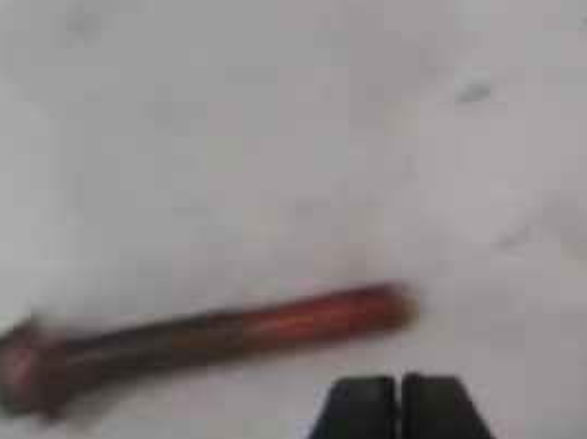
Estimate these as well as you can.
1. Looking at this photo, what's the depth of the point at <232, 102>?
23.9 centimeters
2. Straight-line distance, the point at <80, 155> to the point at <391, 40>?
7.3 centimeters
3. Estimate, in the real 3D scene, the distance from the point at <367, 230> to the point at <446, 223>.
1.7 centimeters
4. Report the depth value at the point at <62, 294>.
22.4 centimeters
